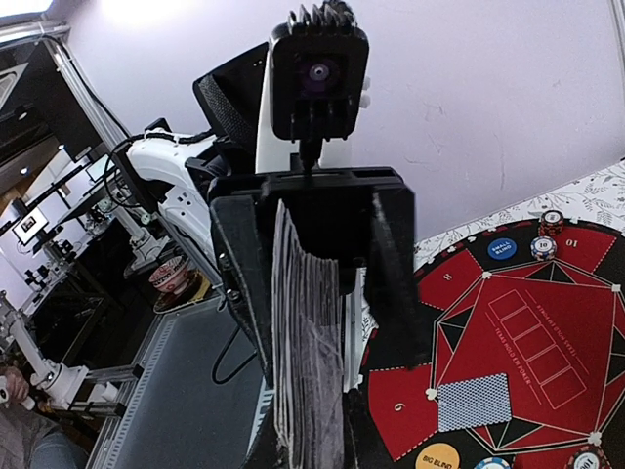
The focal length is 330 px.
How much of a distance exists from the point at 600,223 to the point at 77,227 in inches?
168.48

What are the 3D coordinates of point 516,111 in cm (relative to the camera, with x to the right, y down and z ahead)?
(37.2, -22.2, 50.8)

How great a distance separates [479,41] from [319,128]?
19.76 inches

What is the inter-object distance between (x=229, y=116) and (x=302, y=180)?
0.279 feet

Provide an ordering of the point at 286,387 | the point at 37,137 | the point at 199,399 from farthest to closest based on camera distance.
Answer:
1. the point at 37,137
2. the point at 199,399
3. the point at 286,387

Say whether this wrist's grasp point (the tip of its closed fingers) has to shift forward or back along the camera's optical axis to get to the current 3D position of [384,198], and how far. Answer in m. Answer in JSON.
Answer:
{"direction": "forward", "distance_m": 0.052}

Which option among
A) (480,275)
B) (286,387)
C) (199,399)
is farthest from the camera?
(199,399)

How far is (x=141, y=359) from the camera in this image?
28.88 inches

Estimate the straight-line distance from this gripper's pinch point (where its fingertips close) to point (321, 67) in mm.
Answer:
116

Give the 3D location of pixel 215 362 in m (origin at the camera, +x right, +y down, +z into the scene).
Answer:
(-0.194, 0.254, 0.602)

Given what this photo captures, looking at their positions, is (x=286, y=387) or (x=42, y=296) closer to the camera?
(x=286, y=387)

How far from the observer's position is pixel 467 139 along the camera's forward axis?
0.551 m

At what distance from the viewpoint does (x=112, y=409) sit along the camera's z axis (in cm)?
57.7

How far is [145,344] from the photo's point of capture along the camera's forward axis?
787 mm

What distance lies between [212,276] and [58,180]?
3854mm

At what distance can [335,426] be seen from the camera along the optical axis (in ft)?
0.230

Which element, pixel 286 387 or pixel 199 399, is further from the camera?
pixel 199 399

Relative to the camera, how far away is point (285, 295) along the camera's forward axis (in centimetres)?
8.7

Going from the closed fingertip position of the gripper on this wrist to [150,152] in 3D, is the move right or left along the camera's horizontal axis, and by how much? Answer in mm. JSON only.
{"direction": "left", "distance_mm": 201}

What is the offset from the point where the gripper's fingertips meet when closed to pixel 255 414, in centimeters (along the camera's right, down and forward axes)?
(-9.1, 22.7, 36.2)

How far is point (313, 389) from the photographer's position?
6.8 cm

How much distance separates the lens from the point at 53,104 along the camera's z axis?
1.897 ft

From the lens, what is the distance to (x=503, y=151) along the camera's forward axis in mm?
554

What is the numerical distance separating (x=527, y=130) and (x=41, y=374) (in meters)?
1.345

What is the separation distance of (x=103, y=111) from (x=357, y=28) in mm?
657

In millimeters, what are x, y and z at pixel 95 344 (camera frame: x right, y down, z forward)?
(-2179, 1111, 2699)

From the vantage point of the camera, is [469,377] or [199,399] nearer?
[469,377]
